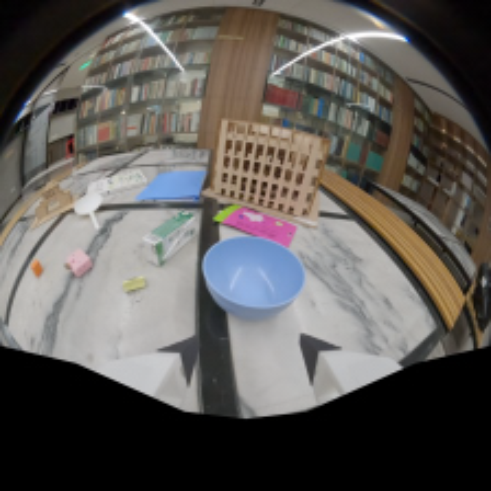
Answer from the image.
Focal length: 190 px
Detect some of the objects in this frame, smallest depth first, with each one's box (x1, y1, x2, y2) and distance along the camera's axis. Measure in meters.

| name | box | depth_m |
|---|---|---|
| yellow block | [123, 276, 147, 292] | 0.292 |
| green and white box | [142, 210, 197, 265] | 0.326 |
| blue bowl | [202, 237, 305, 320] | 0.340 |
| white paddle | [75, 193, 103, 230] | 0.475 |
| pink card | [224, 208, 296, 248] | 0.516 |
| wooden stand | [204, 118, 329, 221] | 0.533 |
| blue folder | [136, 171, 206, 202] | 0.678 |

